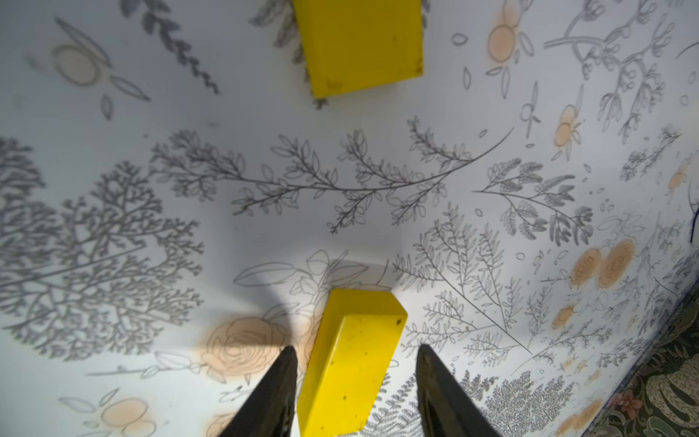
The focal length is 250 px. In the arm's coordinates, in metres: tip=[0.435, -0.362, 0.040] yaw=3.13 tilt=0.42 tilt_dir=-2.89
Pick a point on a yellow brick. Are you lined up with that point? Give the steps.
Yellow brick: pixel (352, 362)
Where the gripper would land: (353, 356)
Offset right in the picture ≈ -0.002 m
Offset up in the picture ≈ 0.000 m
Picture right, in the arm's axes = (cos(yaw), sin(yaw)) = (cos(3.13), sin(3.13)) = (-1.000, 0.012)
Picture up, in the arm's axes = (-sin(yaw), cos(yaw)) = (-0.012, -1.000)
Move = offset right × picture right + offset up × picture up = -0.002 × (-1.000, 0.012) + 0.000 × (-0.012, -1.000) = (0.002, 0.000) m
New position = tip + move = (0.435, -0.362) + (0.002, 0.000) = (0.437, -0.362) m
Distance to move = √(0.002² + 0.000²) = 0.002 m
Lined up (within 0.02 m)? 0.002 < 0.02, so yes
